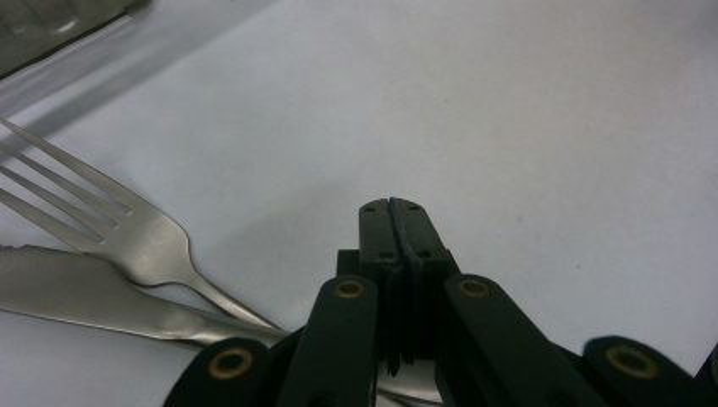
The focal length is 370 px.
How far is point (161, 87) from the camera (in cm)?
13.4
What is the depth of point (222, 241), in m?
0.12
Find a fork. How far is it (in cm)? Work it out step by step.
Position in the image: (136, 236)
Edges: (114, 262), (148, 203)
Size in the image = √((148 - 114)² + (262 - 203)²) = 68 px
Physical size ≈ 2.1 cm
Depth = focal length × physical size / size in the image = 370 × 2.1 / 68 = 11.4 cm
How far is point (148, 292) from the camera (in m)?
0.12
